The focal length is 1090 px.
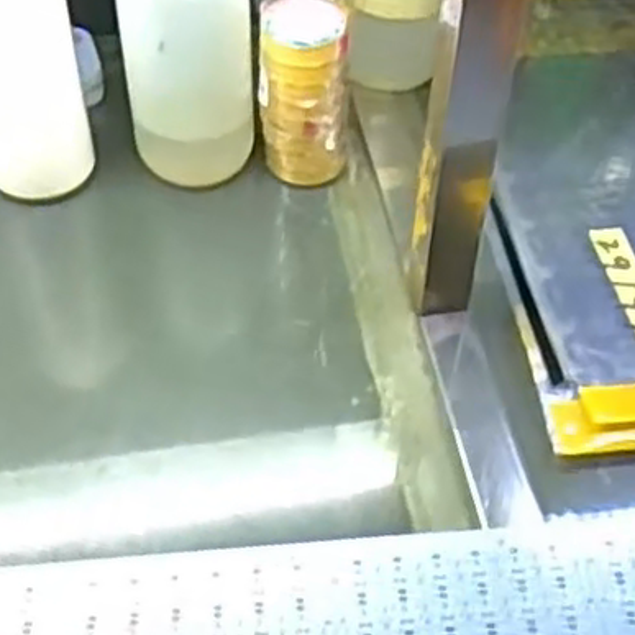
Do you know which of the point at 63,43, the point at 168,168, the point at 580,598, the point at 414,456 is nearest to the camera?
the point at 580,598

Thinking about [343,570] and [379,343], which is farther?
[379,343]

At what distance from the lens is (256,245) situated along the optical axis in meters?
0.73

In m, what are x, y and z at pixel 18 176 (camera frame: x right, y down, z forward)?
(-0.173, -0.081, 0.640)

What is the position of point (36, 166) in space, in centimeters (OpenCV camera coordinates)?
(-16.2, -8.7, 63.9)

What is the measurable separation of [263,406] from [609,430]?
1.015 ft

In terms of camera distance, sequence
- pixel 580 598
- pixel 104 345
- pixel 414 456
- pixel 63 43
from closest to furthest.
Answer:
1. pixel 580 598
2. pixel 414 456
3. pixel 63 43
4. pixel 104 345

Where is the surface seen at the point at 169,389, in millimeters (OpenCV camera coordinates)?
(-108, 53, 795)

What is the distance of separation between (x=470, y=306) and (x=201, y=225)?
7.91 inches

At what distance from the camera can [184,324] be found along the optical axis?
2.519 feet

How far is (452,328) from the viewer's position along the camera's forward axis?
60.4cm

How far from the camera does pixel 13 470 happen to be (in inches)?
21.25

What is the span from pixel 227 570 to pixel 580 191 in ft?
1.10

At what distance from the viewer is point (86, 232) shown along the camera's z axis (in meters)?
0.70

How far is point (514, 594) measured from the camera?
49.1cm

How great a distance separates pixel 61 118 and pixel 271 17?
134mm

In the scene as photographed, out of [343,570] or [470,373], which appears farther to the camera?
[470,373]

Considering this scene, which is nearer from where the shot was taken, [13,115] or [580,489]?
[580,489]

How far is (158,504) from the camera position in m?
0.53

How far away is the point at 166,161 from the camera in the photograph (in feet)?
2.23

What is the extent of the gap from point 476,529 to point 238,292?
11.55 inches

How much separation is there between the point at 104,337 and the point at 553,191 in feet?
1.05

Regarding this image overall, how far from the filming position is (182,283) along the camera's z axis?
2.444 feet
